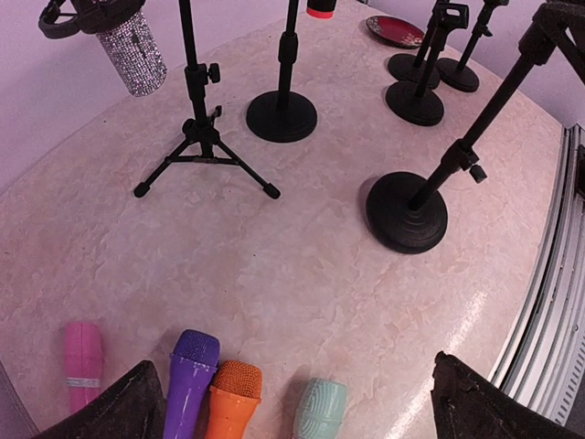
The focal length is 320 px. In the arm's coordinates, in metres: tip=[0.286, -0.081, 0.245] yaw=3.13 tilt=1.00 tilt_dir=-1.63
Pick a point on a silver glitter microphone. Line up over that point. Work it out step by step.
Silver glitter microphone: at (119, 23)
Spot straight below the gripper: (283, 390)
Gap right in the picture ≈ -0.117 m
Gap up in the picture ≈ 0.199 m
Picture right, in the arm's axes = (cos(yaw), sin(yaw)) = (cos(3.13), sin(3.13)) = (-1.000, 0.012)
Picture up, in the arm's axes = (-sin(yaw), cos(yaw)) = (-0.012, -1.000)
Move = gap right * picture right + gap up * picture up = -0.117 * (-1.000, 0.012) + 0.199 * (-0.012, -1.000) = (0.115, -0.200) m
Target = tip + move = (0.286, -0.081) + (0.115, -0.200) = (0.401, -0.281) m
Distance to move = sqrt(0.115^2 + (-0.200)^2) = 0.231 m
Lined up before the move (within 0.02 m)? 0.231 >= 0.02, so no
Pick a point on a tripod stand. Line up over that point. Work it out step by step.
Tripod stand: at (199, 132)
Spot straight below the gripper: (283, 390)
Gap right in the picture ≈ -0.100 m
Gap up in the picture ≈ 0.277 m
Picture right, in the arm's axes = (cos(yaw), sin(yaw)) = (cos(3.13), sin(3.13)) = (-1.000, 0.012)
Picture up, in the arm's axes = (-sin(yaw), cos(yaw)) = (-0.012, -1.000)
Move = gap right * picture right + gap up * picture up = -0.100 * (-1.000, 0.012) + 0.277 * (-0.012, -1.000) = (0.097, -0.278) m
Target = tip + move = (0.286, -0.081) + (0.097, -0.278) = (0.383, -0.359) m
Distance to move = sqrt(0.097^2 + (-0.278)^2) = 0.294 m
Lined up before the move (within 0.02 m)? 0.294 >= 0.02, so no
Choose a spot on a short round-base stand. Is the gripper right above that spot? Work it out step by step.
Short round-base stand: at (407, 230)
Spot straight below the gripper: (283, 390)
Gap right in the picture ≈ 0.155 m
Gap up in the picture ≈ 0.180 m
Picture right, in the arm's axes = (cos(yaw), sin(yaw)) = (cos(3.13), sin(3.13)) = (-1.000, 0.012)
Picture up, in the arm's axes = (-sin(yaw), cos(yaw)) = (-0.012, -1.000)
Move = gap right * picture right + gap up * picture up = 0.155 * (-1.000, 0.012) + 0.180 * (-0.012, -1.000) = (-0.157, -0.178) m
Target = tip + move = (0.286, -0.081) + (-0.157, -0.178) = (0.129, -0.259) m
Distance to move = sqrt((-0.157)^2 + (-0.178)^2) = 0.237 m
Lined up (within 0.02 m)? 0.237 >= 0.02, so no
